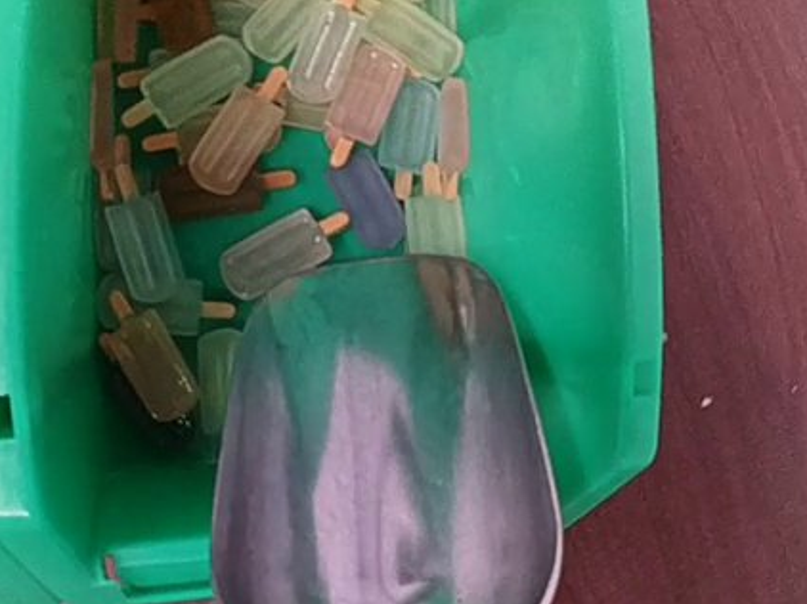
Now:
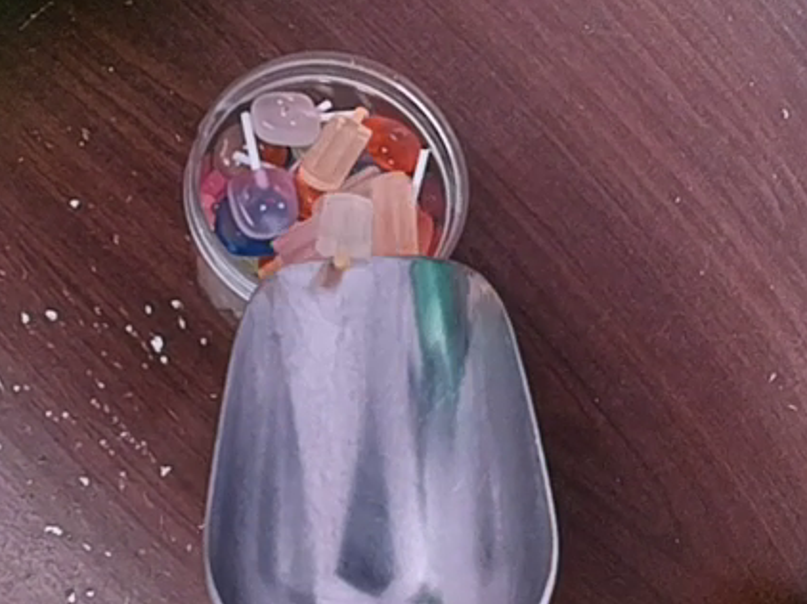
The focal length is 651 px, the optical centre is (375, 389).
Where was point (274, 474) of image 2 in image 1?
moved
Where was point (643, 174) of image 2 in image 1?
out of view
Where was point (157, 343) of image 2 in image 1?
out of view
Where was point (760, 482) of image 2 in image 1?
out of view
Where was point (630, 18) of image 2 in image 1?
out of view
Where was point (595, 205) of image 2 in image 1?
out of view
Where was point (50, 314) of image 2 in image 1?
out of view
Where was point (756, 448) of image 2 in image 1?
out of view
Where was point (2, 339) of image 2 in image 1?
out of view
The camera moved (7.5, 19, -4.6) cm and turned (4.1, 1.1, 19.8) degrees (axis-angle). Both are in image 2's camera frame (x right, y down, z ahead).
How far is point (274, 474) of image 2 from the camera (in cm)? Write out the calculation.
Match in image 1: it moved, so can't triangulate
Depth ≈ 10.4 cm
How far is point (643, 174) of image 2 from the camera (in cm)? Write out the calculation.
Match in image 1: out of view, so can't triangulate
Depth ≈ 28.4 cm
